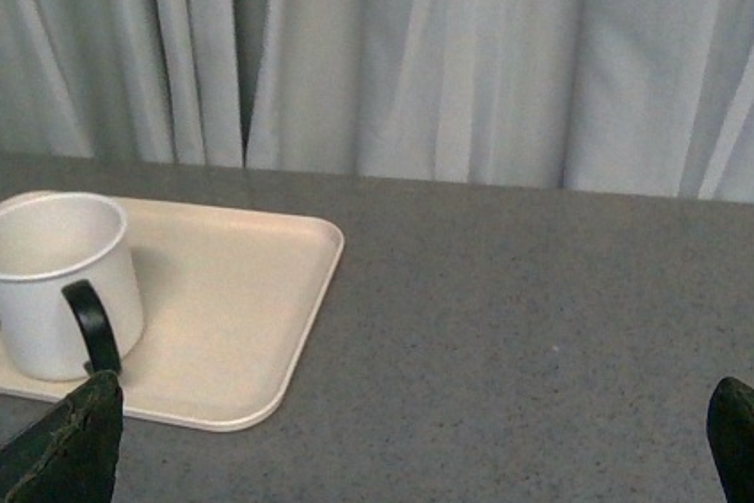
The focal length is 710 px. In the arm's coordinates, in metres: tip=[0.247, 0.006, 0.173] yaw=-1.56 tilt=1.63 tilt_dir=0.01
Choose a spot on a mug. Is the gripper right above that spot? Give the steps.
Mug: pixel (50, 335)
Where the gripper would land: below the image
Gap right in the image: about -0.194 m
Gap up in the image: about 0.269 m
Image right, in the arm's axes = (cos(yaw), sin(yaw)) = (cos(-1.56), sin(-1.56)) = (0.011, -1.000)
Image up, in the arm's axes = (-sin(yaw), cos(yaw)) = (1.000, 0.011)
Move = gap right * image right + gap up * image up = -0.194 * (0.011, -1.000) + 0.269 * (1.000, 0.011) = (0.267, 0.197) m
Goal = tip + move = (0.247, 0.006) + (0.267, 0.197) = (0.514, 0.203) m
Length of the move = sqrt(0.267^2 + 0.197^2) = 0.332 m
Lined up (within 0.02 m)? 0.332 >= 0.02, so no
